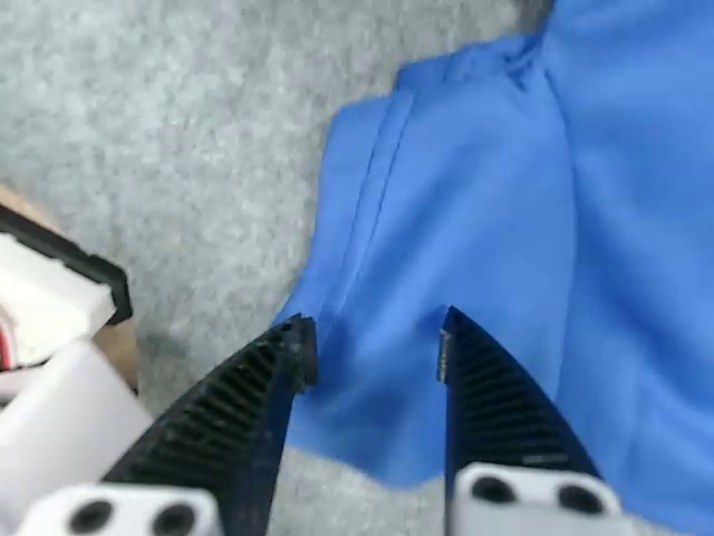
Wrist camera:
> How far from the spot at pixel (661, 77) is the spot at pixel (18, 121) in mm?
~167 mm
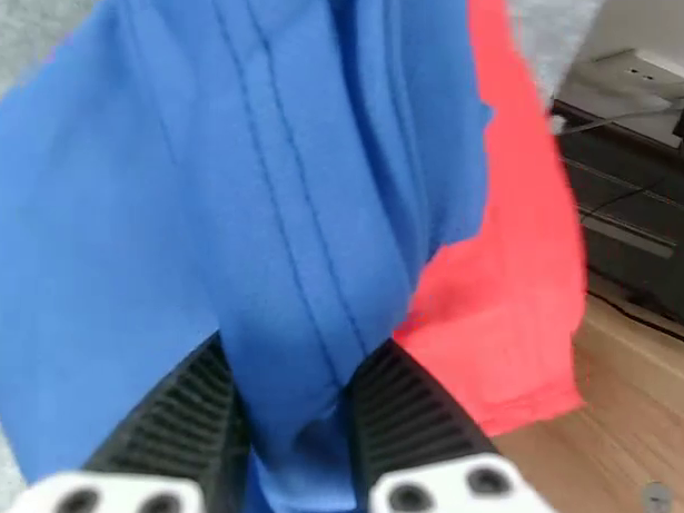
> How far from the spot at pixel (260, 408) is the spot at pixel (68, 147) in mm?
~105 mm
